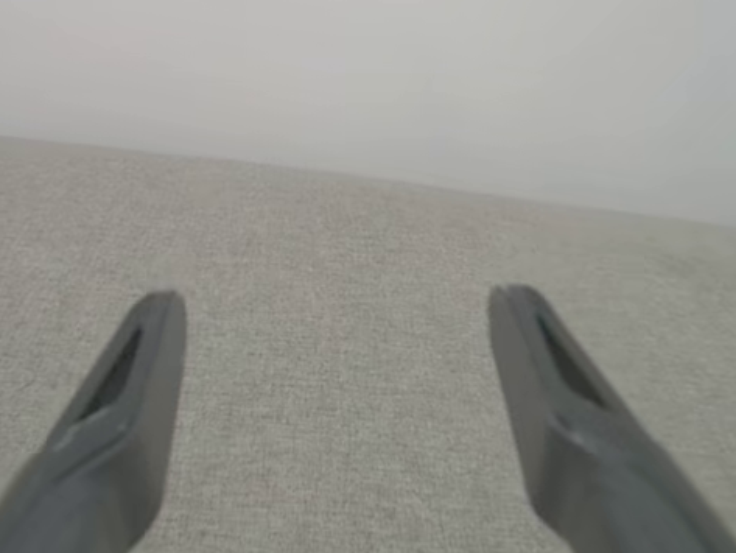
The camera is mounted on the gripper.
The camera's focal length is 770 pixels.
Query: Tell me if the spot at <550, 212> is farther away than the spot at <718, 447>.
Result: yep
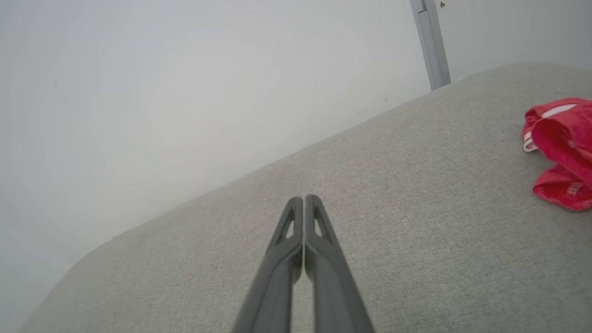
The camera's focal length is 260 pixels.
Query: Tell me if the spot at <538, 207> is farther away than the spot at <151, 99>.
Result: nope
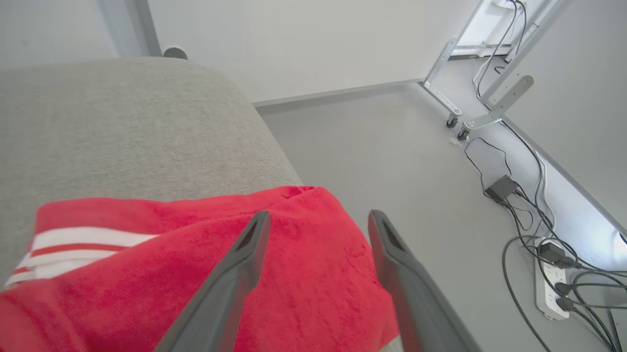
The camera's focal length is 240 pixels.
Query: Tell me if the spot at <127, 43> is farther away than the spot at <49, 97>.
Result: yep
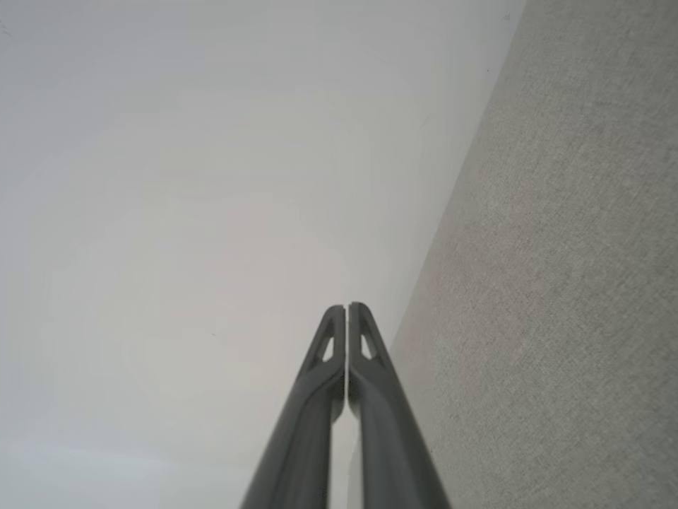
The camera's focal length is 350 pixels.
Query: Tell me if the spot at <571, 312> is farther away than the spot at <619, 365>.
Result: yep
